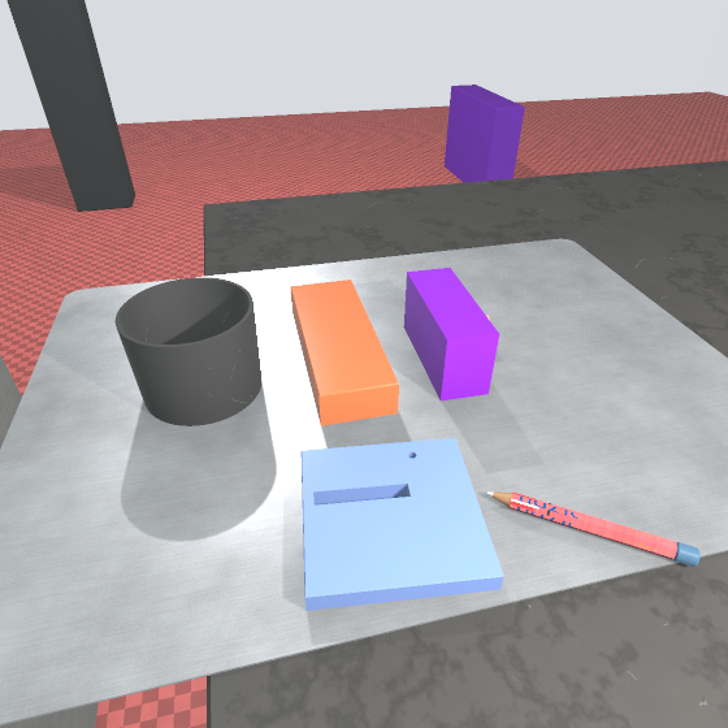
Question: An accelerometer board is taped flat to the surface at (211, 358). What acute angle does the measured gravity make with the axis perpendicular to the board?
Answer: 89 deg

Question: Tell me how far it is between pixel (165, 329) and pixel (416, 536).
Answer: 241mm

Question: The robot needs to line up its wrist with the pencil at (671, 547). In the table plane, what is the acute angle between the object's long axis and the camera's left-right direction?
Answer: 23 deg

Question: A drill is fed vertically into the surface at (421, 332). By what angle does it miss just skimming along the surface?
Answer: 0 deg

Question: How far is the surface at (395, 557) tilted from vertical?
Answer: 90 deg

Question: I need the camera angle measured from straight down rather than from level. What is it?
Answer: 53 deg

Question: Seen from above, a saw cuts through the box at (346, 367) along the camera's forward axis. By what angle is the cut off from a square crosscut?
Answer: 77 deg

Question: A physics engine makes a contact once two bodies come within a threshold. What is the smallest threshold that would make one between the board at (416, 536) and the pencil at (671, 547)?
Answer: 9mm

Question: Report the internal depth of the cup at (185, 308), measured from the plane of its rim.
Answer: 59mm

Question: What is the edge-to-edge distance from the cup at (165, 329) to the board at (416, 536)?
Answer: 67mm

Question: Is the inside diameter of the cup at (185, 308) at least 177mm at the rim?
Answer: no

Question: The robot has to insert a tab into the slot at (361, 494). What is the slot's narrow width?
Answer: 9mm

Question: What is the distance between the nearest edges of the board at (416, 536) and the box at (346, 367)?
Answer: 32mm

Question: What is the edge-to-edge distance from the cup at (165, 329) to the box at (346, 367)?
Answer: 34mm

